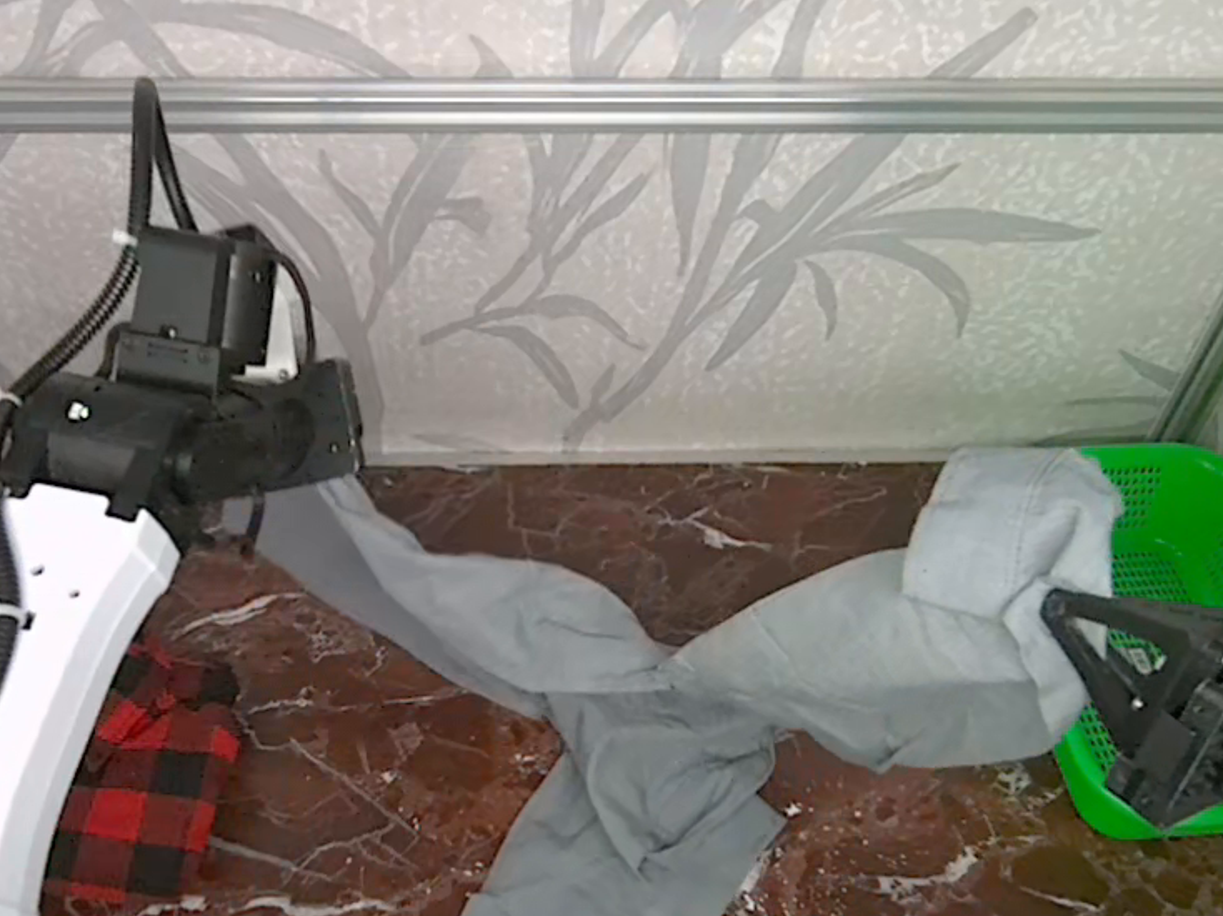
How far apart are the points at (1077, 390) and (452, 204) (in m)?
0.66
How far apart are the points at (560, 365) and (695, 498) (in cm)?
18.9
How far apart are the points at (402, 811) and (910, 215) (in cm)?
67.9
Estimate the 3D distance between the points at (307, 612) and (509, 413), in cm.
29.6
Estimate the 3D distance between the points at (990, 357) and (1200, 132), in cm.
26.7
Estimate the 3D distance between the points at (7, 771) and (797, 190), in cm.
84.3
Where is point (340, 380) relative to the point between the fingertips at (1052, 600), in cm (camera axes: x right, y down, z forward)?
-33.9, -12.0, 13.7
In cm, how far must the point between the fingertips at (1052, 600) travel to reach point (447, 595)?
39.8
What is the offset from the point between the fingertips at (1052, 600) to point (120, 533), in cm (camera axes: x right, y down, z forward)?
-40.1, -2.8, -4.7
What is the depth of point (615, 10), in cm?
94.1
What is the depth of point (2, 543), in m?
0.50
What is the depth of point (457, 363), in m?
1.21
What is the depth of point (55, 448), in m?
0.52
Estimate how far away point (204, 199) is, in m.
1.06
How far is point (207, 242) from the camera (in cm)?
56.2
